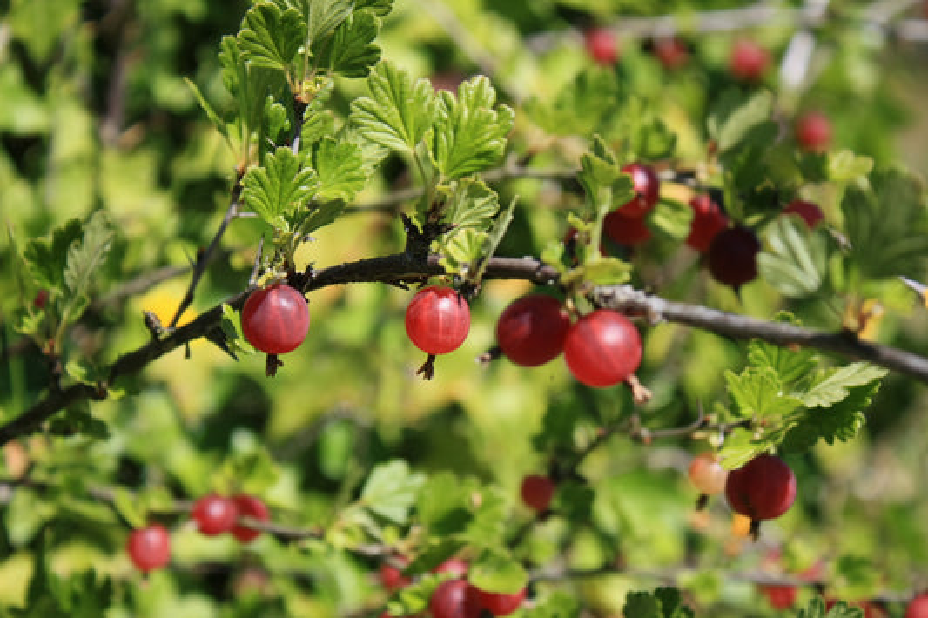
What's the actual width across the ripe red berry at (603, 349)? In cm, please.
1.3 cm

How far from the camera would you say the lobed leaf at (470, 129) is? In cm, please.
20.4 cm

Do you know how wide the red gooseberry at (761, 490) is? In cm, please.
1.3 cm

